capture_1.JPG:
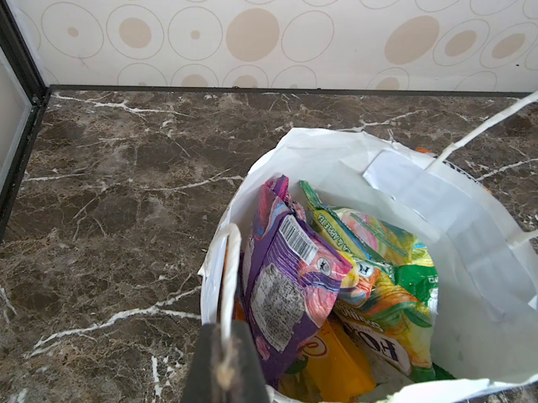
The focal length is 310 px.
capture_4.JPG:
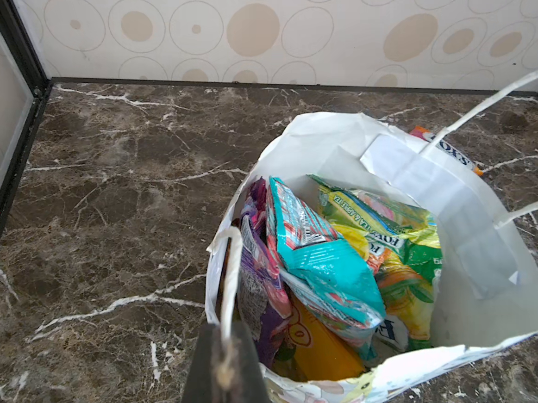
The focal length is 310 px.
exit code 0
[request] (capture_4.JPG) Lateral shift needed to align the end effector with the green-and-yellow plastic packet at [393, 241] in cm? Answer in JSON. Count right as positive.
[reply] {"right_cm": 14.3}
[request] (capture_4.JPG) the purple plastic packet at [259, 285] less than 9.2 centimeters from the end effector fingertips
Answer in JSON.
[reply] {"answer": false}
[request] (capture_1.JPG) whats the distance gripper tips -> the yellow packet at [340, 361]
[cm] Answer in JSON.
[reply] {"answer_cm": 21.3}
